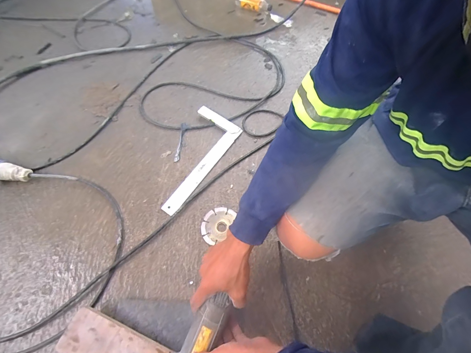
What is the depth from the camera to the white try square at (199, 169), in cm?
73.1
